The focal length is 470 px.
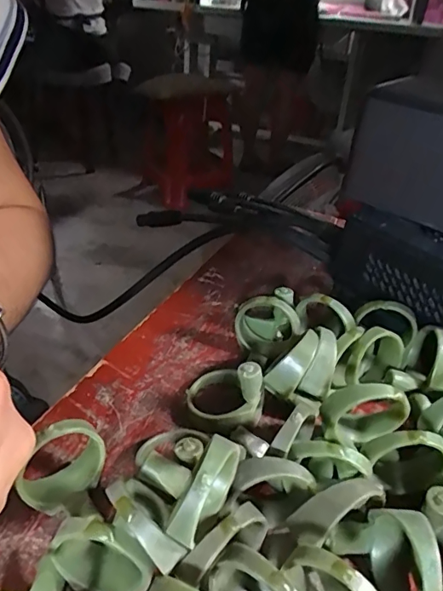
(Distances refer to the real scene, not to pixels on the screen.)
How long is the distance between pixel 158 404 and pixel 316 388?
0.059 metres

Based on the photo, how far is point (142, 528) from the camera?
111 millimetres

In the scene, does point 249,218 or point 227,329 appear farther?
point 249,218

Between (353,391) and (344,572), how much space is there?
0.181 feet

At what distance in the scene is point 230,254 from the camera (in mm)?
286

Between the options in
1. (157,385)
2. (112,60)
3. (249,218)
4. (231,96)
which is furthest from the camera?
(231,96)

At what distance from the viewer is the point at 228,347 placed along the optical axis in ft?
0.690

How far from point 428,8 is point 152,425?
2764 mm

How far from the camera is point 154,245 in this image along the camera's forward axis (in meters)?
2.177

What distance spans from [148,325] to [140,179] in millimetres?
2152

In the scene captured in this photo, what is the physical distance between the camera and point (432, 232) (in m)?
0.203

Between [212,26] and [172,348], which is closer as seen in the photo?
[172,348]

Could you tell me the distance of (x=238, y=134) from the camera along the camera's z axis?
2.676 m

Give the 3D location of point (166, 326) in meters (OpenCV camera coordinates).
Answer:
(-0.025, 0.014, 0.219)

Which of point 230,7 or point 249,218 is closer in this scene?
point 249,218

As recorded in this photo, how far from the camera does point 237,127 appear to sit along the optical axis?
2.713 metres

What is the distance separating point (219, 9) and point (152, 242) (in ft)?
4.349

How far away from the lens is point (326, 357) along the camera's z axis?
0.175 metres

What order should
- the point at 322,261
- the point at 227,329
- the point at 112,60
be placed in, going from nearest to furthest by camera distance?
the point at 227,329, the point at 322,261, the point at 112,60

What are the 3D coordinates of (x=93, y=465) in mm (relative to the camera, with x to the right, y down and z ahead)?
(-40, 53, 148)

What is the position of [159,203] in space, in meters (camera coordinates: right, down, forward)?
(-0.288, -0.427, 2.209)

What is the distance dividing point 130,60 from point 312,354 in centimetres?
261.3

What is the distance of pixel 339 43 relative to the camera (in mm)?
2467
